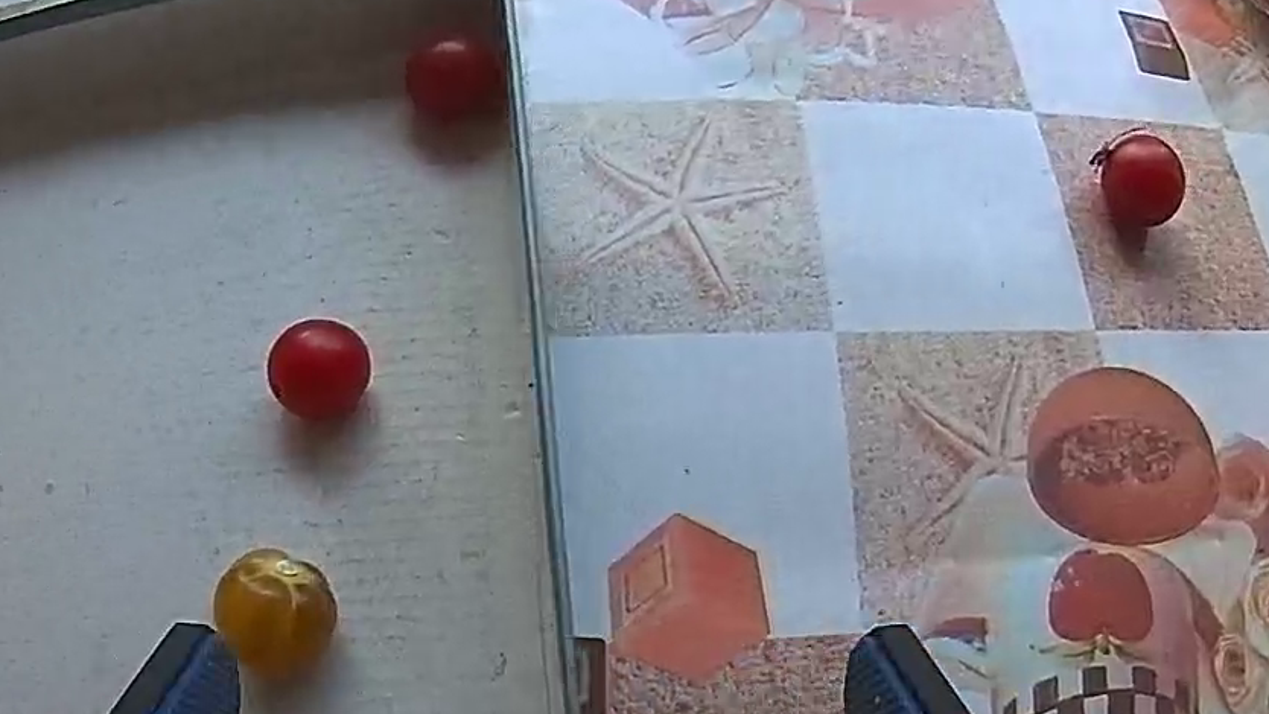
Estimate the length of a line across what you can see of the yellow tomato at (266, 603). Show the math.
Physical size ~ 2.3 cm
Edges: (229, 566), (320, 656)
Apparent size = sqrt((320 - 229)**2 + (656 - 566)**2) = 128 px
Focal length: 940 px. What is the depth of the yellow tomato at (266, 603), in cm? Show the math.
Distance from the camera = focal length * physical size / apparent size = 940 * 2.3 / 128 = 16.9 cm
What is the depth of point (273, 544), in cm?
18.1
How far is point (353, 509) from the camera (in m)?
0.184
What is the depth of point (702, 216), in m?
0.208
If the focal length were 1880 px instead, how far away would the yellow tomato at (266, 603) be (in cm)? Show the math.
Distance from the camera = focal length * physical size / apparent size = 1880 * 2.3 / 128 = 33.8 cm
